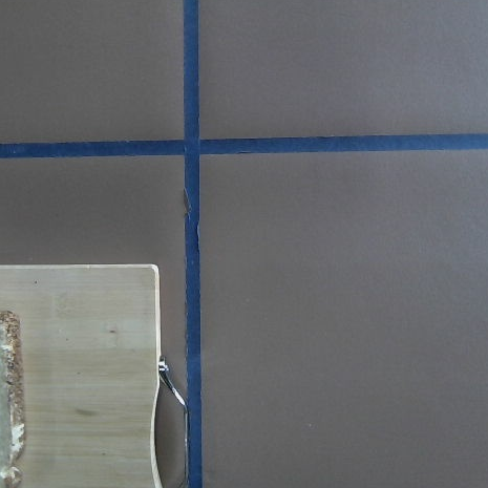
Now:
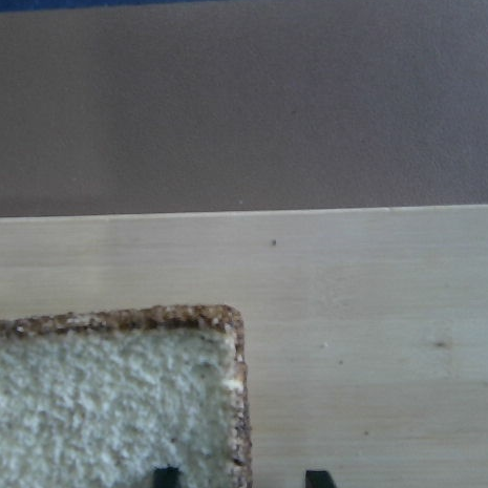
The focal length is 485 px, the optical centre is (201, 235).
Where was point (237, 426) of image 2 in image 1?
[8, 366]
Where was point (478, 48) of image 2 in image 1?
[143, 187]
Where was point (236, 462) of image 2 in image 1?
[8, 382]
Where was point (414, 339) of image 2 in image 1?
[100, 328]
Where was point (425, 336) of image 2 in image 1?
[105, 327]
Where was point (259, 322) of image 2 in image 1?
[28, 319]
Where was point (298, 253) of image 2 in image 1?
[47, 287]
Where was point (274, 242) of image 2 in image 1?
[35, 282]
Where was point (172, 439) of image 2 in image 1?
out of view
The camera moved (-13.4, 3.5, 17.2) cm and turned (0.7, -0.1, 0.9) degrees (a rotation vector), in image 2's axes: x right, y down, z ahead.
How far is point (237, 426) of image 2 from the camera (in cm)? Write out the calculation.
In image 1: (8, 366)
Lens distortion: small
Without the rotation = (8, 366) rotated by (-0.7, 0.1, -0.9) degrees = (10, 375)
Parallax in x = 10 − 237 = -227 px
Pixels from centre = 10 − 201 = -191 px
Depth = (focal length × move right − pixels from centre × move ahead) / parallax = (485 × (-13.4) − (-191) × 17.2) / (-227) = (-6499 − (-3285.2)) / (-227) = -3213.8 / (-227) = 14.2 cm
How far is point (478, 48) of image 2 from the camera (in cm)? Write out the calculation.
In image 1: (143, 187)
Lens distortion: small
Without the rotation = (143, 187) rotated by (-0.7, 0.1, -0.9) degrees = (143, 194)
Parallax in x = 143 − 478 = -335 px
Pixels from centre = 143 − 201 = -58 px
Depth = (focal length × move right − pixels from centre × move ahead) / parallax = (485 × (-13.4) − (-58) × 17.2) / (-335) = (-6499 − (-997.6)) / (-335) = -5501.4 / (-335) = 16.4 cm
